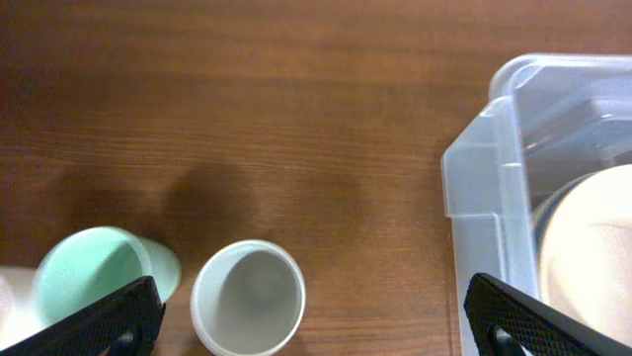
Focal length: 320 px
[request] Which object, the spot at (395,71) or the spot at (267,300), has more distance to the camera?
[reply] the spot at (395,71)
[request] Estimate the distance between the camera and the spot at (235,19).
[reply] 364 mm
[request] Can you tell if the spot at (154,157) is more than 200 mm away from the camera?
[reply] yes
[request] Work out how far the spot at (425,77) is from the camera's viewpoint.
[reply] 351 mm
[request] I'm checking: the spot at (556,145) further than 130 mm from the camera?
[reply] yes
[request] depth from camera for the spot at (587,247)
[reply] 283 mm
